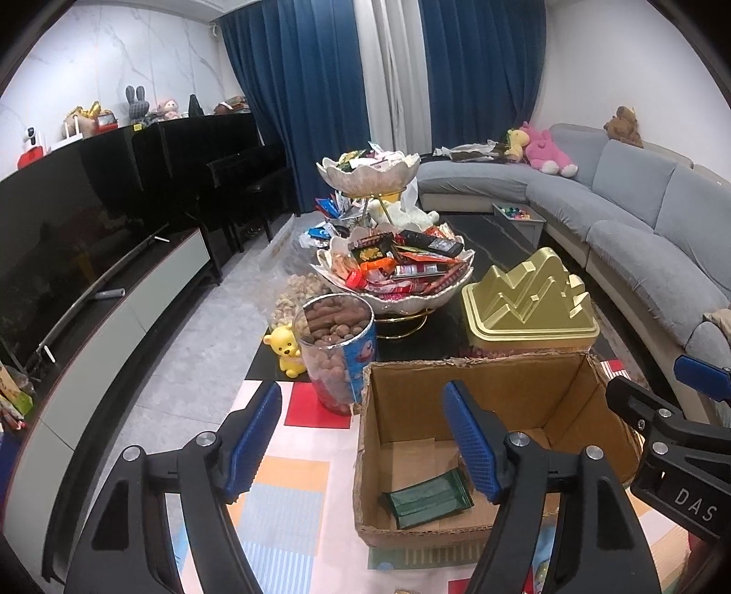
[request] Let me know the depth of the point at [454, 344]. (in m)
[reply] Looks like 0.458 metres.
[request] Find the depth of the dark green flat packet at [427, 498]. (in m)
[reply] Depth: 0.243 metres.
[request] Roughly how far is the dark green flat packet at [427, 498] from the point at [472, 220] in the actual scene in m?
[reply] Somewhere around 0.891 metres.
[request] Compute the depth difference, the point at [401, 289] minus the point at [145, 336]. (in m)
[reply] Something like -0.538 metres.
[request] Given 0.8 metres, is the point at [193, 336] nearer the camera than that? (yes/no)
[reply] No.
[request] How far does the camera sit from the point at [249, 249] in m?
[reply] The camera is 2.006 metres from the point at [249, 249].
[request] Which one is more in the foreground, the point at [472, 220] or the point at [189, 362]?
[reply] The point at [472, 220] is nearer.
